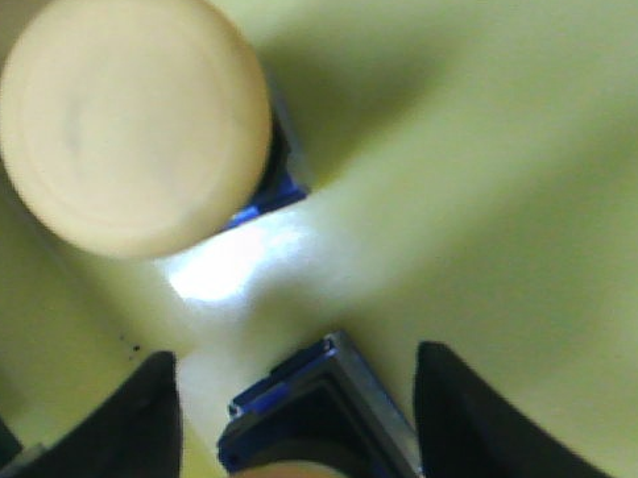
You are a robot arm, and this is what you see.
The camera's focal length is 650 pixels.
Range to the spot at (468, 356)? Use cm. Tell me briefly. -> The spot at (468, 356) sits 16.2 cm from the camera.
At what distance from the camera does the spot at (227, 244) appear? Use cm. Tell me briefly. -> The spot at (227, 244) appears at a camera distance of 16.5 cm.
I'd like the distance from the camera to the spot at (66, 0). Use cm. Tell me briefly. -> Seen from the camera, the spot at (66, 0) lies at a depth of 8.8 cm.
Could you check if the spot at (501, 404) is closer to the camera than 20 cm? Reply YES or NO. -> YES
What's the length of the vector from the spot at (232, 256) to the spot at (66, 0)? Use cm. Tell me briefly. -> The distance of the spot at (232, 256) from the spot at (66, 0) is about 8.6 cm.
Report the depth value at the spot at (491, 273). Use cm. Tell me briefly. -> In camera coordinates, the spot at (491, 273) has a depth of 16.0 cm.
